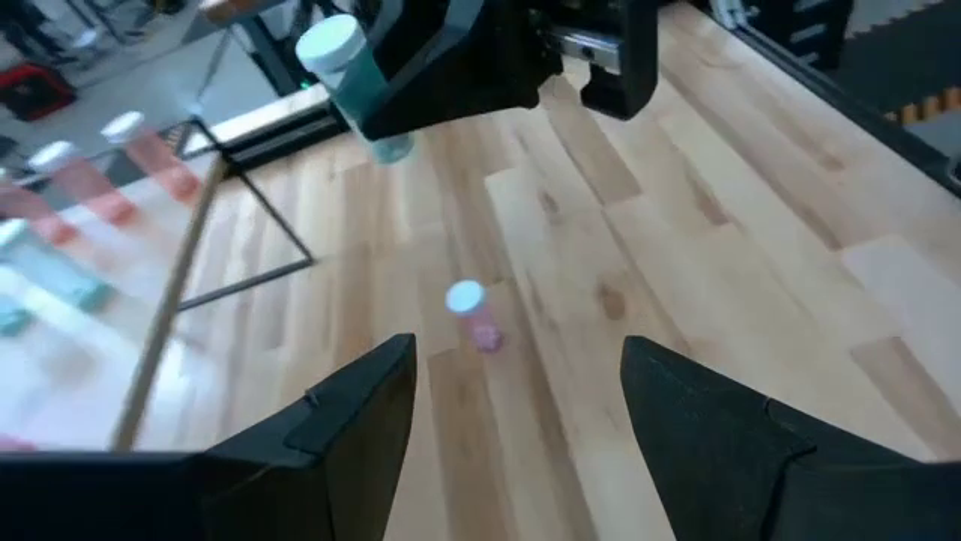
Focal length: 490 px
> After mirroring the image left-to-right, would the white cap at column 466, row 293 sit to the left or right of the pink bottle at column 125, row 132?
left
> A horizontal line sweeps down the photo from the top edge. Which of the pink bottle at column 125, row 132 or the white cap at column 466, row 293 does it touch first?
the pink bottle
> Which arrow key, left or right, moves a cursor on this image from the pink bottle at column 125, row 132 toward the white cap at column 466, row 293?
right
